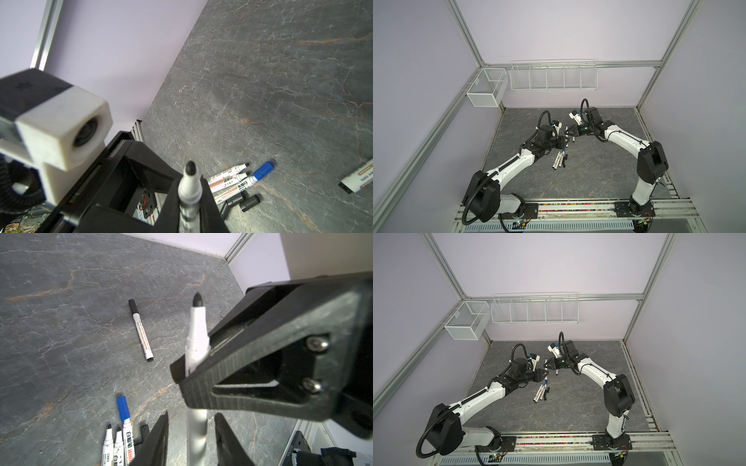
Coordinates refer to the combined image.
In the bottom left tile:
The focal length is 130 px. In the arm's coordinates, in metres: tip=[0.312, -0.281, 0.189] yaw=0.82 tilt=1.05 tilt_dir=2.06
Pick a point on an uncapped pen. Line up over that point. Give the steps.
Uncapped pen: pixel (196, 324)
Going straight down, the gripper lands at: (187, 423)
Gap right in the image ≈ -0.024 m, after correcting for the viewing angle (in raw pixels, the point is right of the landing spot)
Gap up in the image ≈ 0.039 m
Image right, in the arm's axes = (cos(yaw), sin(yaw)) = (cos(0.82), sin(0.82)) = (0.682, 0.731)
Image up, in the arm's axes = (-sin(yaw), cos(yaw)) = (-0.731, 0.682)
Move = gap right × image right + gap up × image up = -0.024 × (0.682, 0.731) + 0.039 × (-0.731, 0.682) = (-0.045, 0.009) m
New position = tip + move = (0.312, -0.281) + (-0.045, 0.009) = (0.267, -0.272) m
Length of the move = √((-0.045)² + 0.009²) = 0.046 m
Lined up before the move (within 0.02 m)? 0.046 ≥ 0.02, so no
